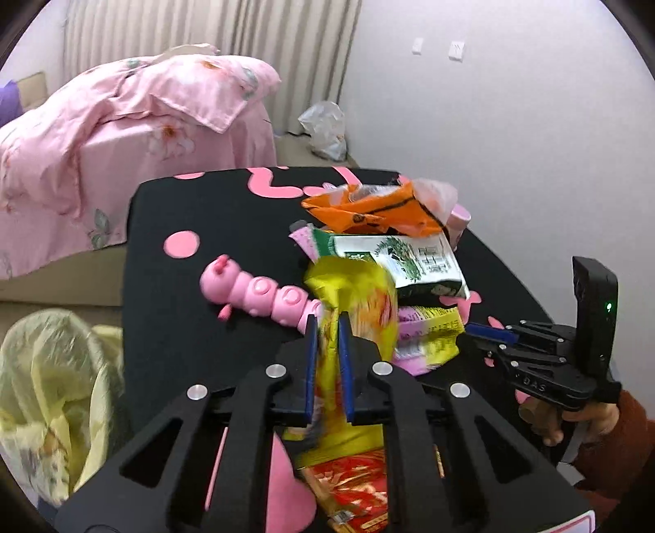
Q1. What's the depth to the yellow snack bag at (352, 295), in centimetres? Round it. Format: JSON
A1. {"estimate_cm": 13}

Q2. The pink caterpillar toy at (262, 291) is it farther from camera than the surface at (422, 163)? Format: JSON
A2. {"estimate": false}

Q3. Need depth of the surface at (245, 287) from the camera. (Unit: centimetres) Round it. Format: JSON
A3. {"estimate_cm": 19}

